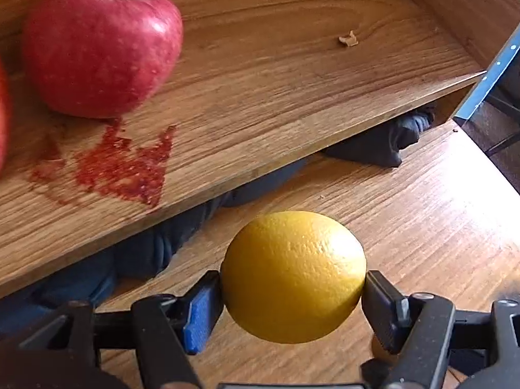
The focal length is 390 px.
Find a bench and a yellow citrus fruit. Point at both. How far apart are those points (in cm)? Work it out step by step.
Bench: at (445, 222), depth ~ 26.4 cm
Yellow citrus fruit: at (293, 276), depth ~ 12.9 cm
Offset in the image plane ~ 11.1 cm
Depth offset = 26.4 - 12.9 = 13.5 cm
Distance = sqrt(offset in the image plane**2 + depth offset**2) = sqrt(11.1**2 + 13.5**2) = 17.5 cm
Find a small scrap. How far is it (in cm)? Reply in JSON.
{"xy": [348, 39], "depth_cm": 23.2}
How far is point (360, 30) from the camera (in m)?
0.245
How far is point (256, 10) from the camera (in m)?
0.221
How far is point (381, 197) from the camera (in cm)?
26.0
